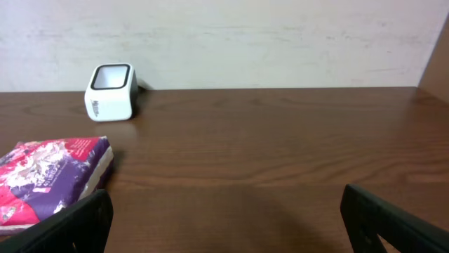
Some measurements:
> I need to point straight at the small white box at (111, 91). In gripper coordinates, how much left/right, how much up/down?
22.3 cm to the left, 5.4 cm down.
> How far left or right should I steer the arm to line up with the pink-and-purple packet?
19.8 cm to the left.
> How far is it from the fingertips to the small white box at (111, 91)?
Roughly 42.9 cm.
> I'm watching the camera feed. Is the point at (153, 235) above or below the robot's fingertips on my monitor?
Below.
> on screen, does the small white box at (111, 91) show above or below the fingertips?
Above.
